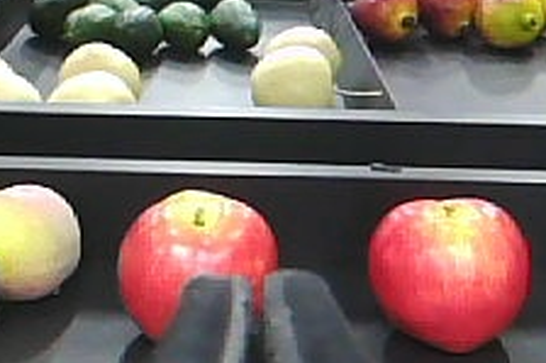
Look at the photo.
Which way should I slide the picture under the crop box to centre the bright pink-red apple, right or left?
Left.
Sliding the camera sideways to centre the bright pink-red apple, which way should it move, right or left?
Right.
